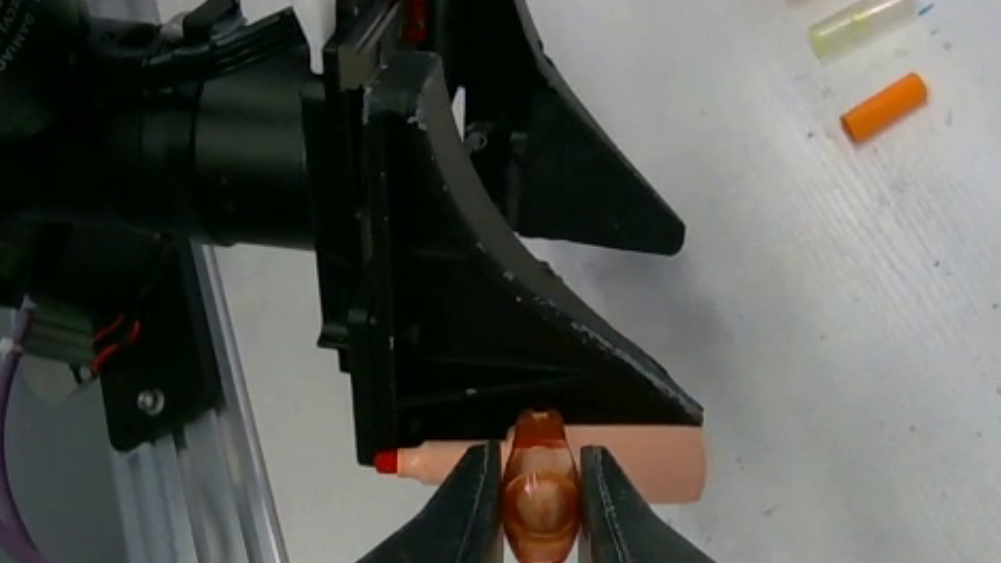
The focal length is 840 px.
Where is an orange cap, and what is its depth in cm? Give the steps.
Location: (902, 98)
Endpoints: (846, 132), (922, 85)
Span in the image = √((922 - 846)² + (132 - 85)²) = 89 px
Physical span ≈ 3.1 cm
Depth = focal length · physical span / span in the image = 840 · 3.1 / 89 = 29.3 cm
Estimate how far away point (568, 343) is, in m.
0.19
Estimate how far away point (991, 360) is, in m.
0.28
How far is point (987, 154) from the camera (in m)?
0.30
